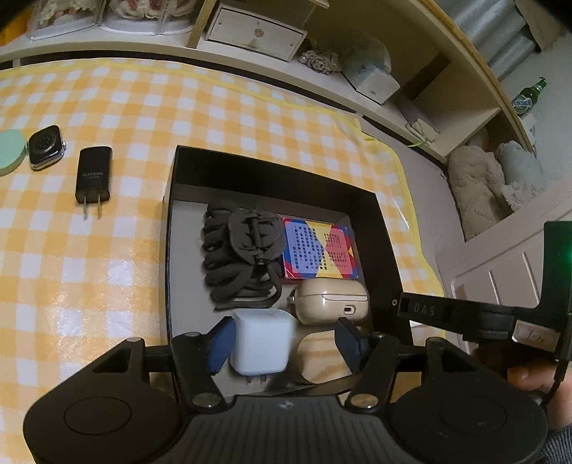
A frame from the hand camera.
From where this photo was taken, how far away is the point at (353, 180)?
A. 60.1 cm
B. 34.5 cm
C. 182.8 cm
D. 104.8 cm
B
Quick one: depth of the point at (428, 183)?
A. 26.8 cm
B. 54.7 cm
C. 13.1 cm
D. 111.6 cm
B
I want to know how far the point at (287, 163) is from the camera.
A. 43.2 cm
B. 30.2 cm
B
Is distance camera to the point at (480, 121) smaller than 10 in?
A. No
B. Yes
A
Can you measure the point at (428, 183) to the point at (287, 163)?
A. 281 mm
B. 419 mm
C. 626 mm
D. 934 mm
B
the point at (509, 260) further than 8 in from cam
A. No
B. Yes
B
